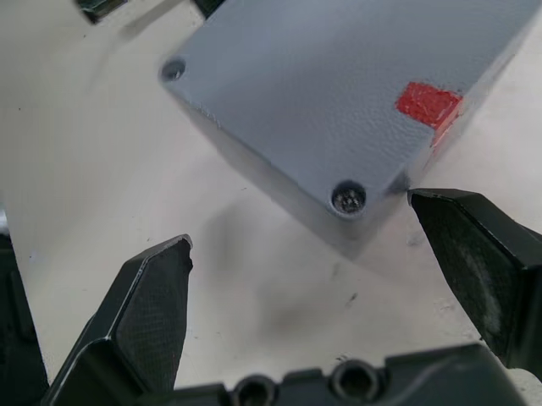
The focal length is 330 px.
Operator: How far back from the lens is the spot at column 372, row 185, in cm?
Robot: Depth: 7.2cm.
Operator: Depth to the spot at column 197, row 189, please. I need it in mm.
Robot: Somewhere near 142mm.
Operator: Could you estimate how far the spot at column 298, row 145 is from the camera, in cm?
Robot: Maybe 7.9cm.
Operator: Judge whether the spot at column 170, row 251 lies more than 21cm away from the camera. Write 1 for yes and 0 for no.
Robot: 0
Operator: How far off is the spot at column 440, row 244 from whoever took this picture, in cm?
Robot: Its depth is about 8.9cm.
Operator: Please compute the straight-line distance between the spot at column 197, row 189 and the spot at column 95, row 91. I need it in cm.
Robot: Approximately 8.5cm.
